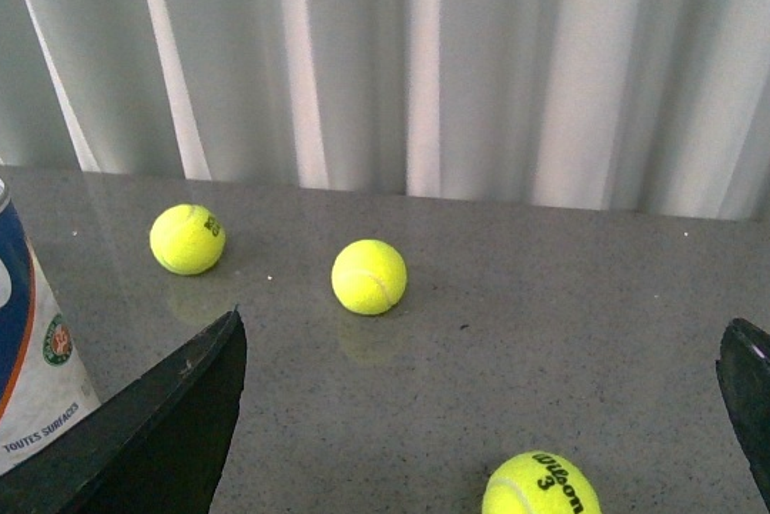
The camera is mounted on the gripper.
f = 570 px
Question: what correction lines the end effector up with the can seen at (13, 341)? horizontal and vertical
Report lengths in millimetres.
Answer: Left 203 millimetres, then down 119 millimetres

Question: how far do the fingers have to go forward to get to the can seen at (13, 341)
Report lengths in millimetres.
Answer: 120 millimetres

